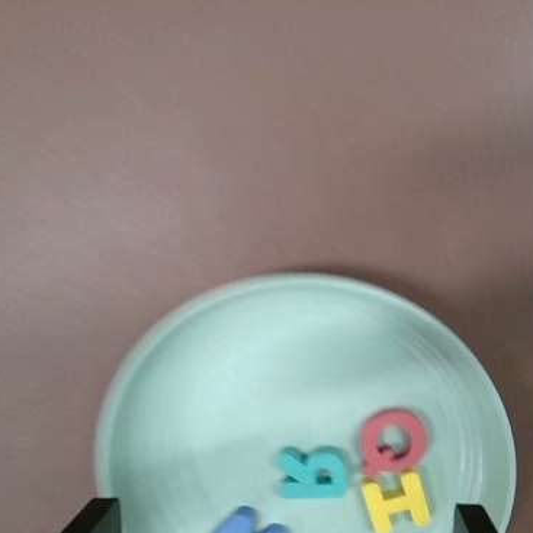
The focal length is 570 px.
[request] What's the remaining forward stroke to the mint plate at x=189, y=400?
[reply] about 0.121 meters
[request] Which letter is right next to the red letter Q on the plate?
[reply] The yellow letter H is right next to the red Q.
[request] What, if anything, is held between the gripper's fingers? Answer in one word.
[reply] Nothing
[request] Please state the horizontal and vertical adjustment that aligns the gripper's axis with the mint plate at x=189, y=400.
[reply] left: 0.058 meters, up: 0.011 meters
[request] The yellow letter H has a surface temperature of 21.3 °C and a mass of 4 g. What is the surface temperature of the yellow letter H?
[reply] The surface temperature of the yellow letter H is 21.3 °C.
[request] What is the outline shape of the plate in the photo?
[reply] Round, like a circle
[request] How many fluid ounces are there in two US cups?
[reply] 16 fluid ounces
